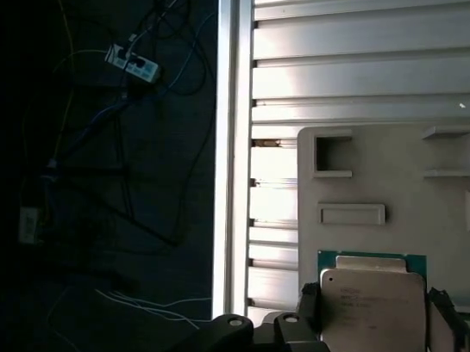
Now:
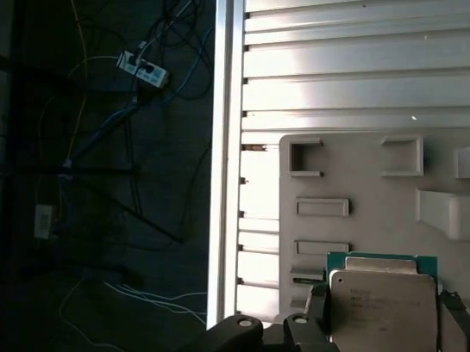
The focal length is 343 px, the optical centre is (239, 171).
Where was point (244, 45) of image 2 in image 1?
[253, 21]
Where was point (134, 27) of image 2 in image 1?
[124, 19]
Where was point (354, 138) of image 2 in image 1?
[389, 130]
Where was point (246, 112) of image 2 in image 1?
[256, 101]
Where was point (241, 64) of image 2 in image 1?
[250, 44]
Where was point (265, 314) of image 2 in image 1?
hidden
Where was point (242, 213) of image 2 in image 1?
[253, 220]
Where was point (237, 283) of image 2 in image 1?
[247, 305]
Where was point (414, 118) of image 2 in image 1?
[463, 106]
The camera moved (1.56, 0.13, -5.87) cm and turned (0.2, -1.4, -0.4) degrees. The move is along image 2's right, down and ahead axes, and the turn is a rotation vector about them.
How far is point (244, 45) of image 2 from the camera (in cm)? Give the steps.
Same point in image 1: (253, 21)
Lens distortion: small
Without the rotation = (253, 21) rotated by (-0.2, 1.4, 0.4) degrees = (262, 22)
Parallax in y = 22 - 45 = -23 px
Pixels from centre = 22 - 171 = -149 px
Depth = (focal length * move down - pixels from centre * move ahead) / parallax = (343 * 0.13 - (-149) * (-5.87)) / (-23) = (44.59 - 874.63) / (-23) = -830.04 / (-23) = 36.1 cm
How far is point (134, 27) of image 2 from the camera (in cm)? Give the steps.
Same point in image 1: (124, 19)
Lens distortion: small
Without the rotation = (124, 19) rotated by (-0.2, 1.4, 0.4) degrees = (134, 21)
Parallax in y = 21 - 27 = -6 px, too small to triangulate
Depth by eye: about 131.0 cm
